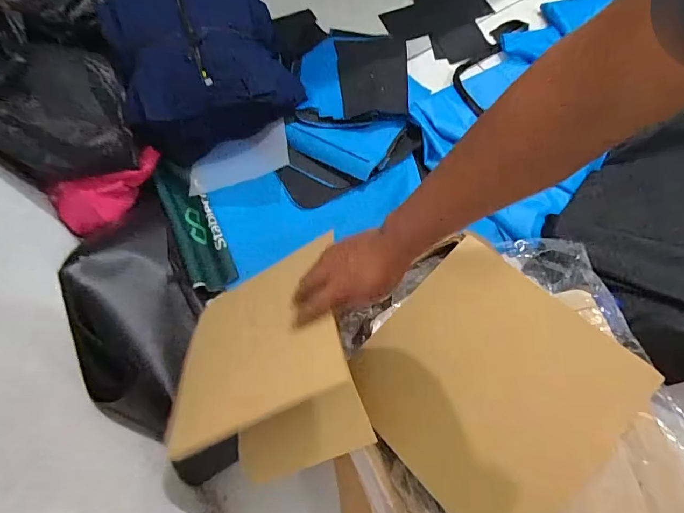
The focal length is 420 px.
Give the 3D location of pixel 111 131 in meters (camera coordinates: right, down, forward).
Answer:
(-0.432, -0.236, 0.790)

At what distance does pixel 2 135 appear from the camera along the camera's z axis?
0.668m

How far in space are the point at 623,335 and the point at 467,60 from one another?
0.762m

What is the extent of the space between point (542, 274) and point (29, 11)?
42.47 inches

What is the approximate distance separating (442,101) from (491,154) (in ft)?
2.193

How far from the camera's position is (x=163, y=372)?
0.623 metres

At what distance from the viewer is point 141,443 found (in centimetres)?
60.4

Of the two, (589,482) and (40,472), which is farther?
(589,482)

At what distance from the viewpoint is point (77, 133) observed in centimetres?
74.5

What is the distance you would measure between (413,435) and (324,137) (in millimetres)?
605

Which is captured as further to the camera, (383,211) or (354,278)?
(383,211)

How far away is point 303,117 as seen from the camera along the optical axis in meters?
0.885

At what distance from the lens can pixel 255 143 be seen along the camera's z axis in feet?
2.903

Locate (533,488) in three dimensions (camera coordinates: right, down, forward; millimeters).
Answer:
(226, 273, 488)

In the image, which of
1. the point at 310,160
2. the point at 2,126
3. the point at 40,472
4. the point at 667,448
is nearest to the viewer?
the point at 40,472

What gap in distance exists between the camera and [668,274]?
0.766 metres

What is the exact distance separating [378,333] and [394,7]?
3.071ft

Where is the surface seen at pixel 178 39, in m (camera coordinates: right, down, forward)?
(-0.300, -0.400, 0.770)

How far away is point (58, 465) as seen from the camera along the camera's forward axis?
44.3cm

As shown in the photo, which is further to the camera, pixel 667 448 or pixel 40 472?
pixel 667 448

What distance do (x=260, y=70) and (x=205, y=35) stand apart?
0.377ft

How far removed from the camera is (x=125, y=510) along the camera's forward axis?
0.500m

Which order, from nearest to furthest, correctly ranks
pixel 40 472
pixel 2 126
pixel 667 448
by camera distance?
pixel 40 472 → pixel 667 448 → pixel 2 126
